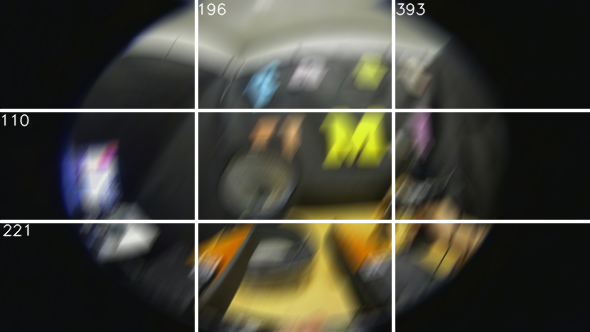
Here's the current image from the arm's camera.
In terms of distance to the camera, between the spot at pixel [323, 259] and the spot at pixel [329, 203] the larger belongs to the spot at pixel [329, 203].
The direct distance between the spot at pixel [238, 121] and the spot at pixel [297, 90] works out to 0.471 meters.
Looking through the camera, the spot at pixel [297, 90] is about 0.841 meters away.
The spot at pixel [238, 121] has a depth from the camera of 0.923 meters.
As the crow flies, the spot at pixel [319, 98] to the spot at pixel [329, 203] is 0.710 meters.
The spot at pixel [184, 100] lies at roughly 0.668 meters from the camera.
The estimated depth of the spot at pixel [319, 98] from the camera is 0.791 meters.
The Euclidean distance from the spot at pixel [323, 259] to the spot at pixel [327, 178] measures 0.513 meters.
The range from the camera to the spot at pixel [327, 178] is 0.787 meters.
